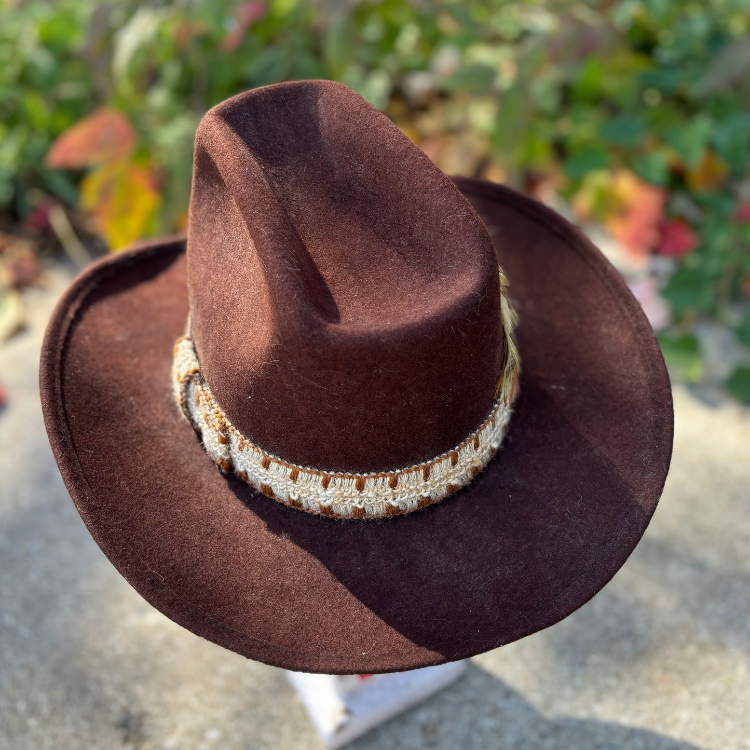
depth at the hat crown	522 mm
the curved hat brim seen at (x=396, y=561)–the orange leaf seen at (x=93, y=141) distance	609 mm
distance from camera to pixel (x=245, y=183)	509 mm
depth order the orange leaf seen at (x=93, y=141) vs the cream and tan hatband - farther	the orange leaf
